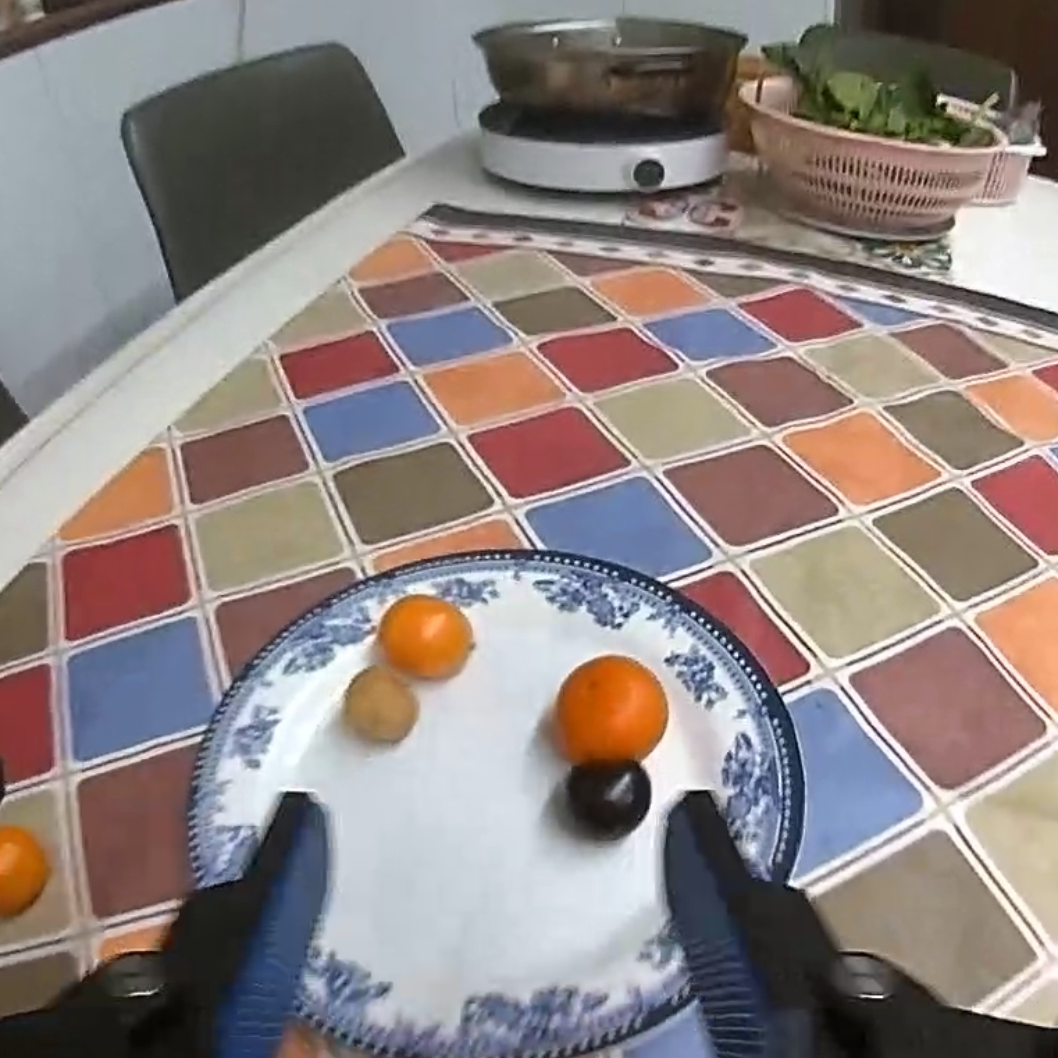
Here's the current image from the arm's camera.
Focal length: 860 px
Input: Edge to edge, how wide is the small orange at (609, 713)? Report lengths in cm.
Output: 3.9 centimetres
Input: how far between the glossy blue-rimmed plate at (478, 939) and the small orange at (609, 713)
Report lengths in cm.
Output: 8.7 centimetres
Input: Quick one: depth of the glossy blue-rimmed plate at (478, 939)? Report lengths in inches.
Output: 10.3 inches
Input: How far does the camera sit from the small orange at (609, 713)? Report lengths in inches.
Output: 11.3 inches
